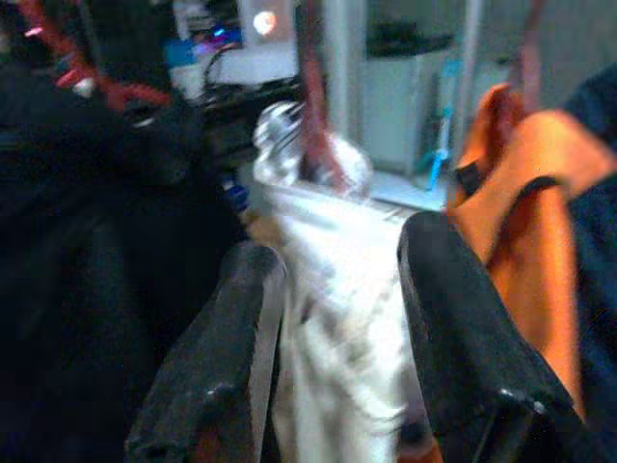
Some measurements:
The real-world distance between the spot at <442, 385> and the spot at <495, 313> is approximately 1.5 cm.
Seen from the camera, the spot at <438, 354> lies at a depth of 6.7 cm.
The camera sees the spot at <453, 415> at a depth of 6.3 cm.
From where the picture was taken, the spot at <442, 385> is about 6.6 cm away.
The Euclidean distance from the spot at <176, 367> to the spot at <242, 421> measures 1.3 cm.
